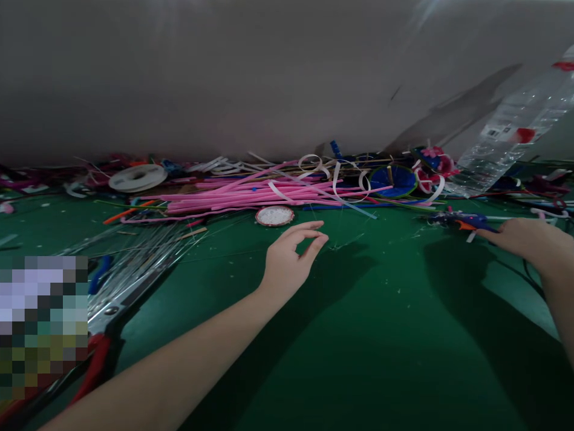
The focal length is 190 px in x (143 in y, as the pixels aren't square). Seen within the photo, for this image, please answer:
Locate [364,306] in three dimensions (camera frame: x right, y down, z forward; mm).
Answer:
(102, 159, 232)

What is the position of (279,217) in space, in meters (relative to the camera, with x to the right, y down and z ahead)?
(-0.012, 0.006, 0.399)

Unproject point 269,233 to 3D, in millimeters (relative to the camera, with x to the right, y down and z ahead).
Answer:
(-29, 45, 371)

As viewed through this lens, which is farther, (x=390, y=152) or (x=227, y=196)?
(x=390, y=152)

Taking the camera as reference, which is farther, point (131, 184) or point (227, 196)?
point (131, 184)

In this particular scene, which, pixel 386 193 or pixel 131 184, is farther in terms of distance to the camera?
pixel 131 184

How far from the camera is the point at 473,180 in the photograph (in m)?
0.355

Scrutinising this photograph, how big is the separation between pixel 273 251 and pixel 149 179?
0.469m

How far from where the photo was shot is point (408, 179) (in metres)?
0.385

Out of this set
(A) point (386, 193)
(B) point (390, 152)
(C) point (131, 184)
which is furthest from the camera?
(C) point (131, 184)

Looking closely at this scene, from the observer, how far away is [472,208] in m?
0.347

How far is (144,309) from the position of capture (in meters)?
0.291

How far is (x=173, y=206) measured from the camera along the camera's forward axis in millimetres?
436

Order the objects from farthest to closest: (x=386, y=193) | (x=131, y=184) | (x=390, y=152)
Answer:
(x=131, y=184) > (x=390, y=152) > (x=386, y=193)

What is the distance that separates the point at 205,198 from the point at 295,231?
0.244 meters

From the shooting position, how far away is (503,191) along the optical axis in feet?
1.169

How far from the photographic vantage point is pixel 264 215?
16.16 inches

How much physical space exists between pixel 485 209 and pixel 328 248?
0.388m

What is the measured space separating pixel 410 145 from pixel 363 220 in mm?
336

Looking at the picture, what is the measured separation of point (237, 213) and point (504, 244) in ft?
1.558

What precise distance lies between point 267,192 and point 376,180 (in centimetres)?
26.2

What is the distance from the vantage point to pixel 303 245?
25.9 centimetres

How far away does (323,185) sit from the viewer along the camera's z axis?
42.5 cm
